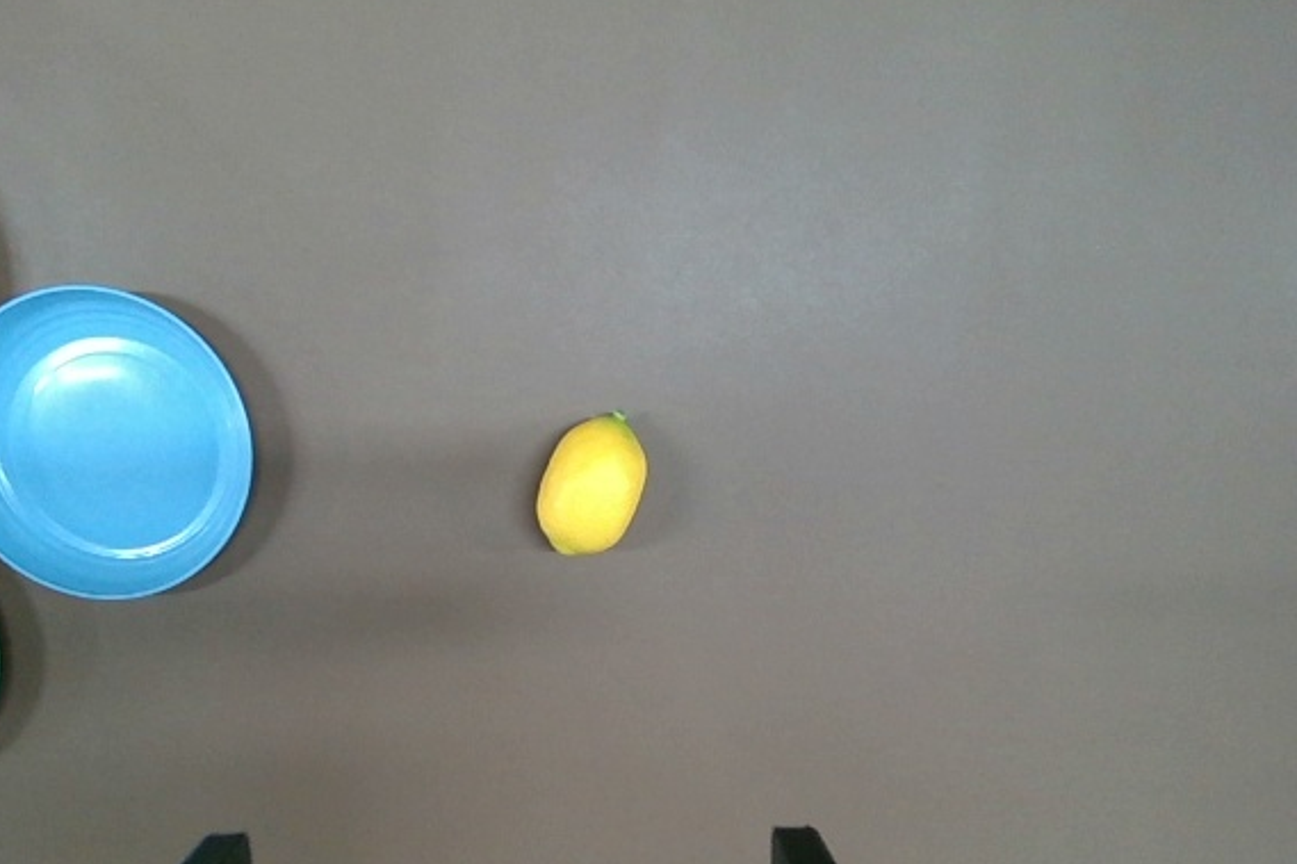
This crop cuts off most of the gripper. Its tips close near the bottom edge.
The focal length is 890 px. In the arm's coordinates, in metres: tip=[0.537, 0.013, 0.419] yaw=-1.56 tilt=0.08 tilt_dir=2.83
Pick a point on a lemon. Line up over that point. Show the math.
Lemon: at (591, 493)
Where the gripper would land: (564, 503)
Gap right in the image ≈ 0.016 m
Gap up in the image ≈ 0.007 m
Image right, in the arm's axes = (cos(yaw), sin(yaw)) = (cos(-1.56), sin(-1.56)) = (0.011, -1.000)
Image up, in the arm's axes = (-sin(yaw), cos(yaw)) = (1.000, 0.011)
Move = gap right * image right + gap up * image up = 0.016 * (0.011, -1.000) + 0.007 * (1.000, 0.011) = (0.007, -0.016) m
Target = tip + move = (0.537, 0.013) + (0.007, -0.016) = (0.544, -0.003) m
Distance to move = sqrt(0.007^2 + (-0.016)^2) = 0.017 m
Lined up before the move (within 0.02 m)? 0.017 < 0.02, so yes
